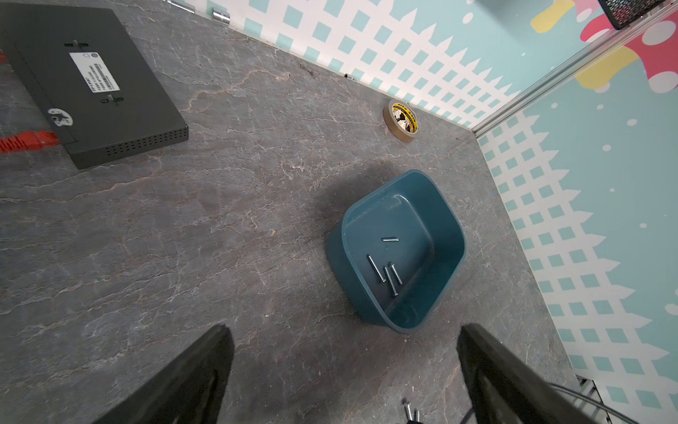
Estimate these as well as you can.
Suppose you drive the end effector forward by 130 mm. Would you still come up short of the black box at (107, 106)? Answer in JSON.
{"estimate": true}

Identify whether the black box is left or right of the gripper in the image. Answer in JSON.
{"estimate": "left"}

In the hand cam, gripper up or down to aim squarely at the black box? Answer in JSON.
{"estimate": "up"}

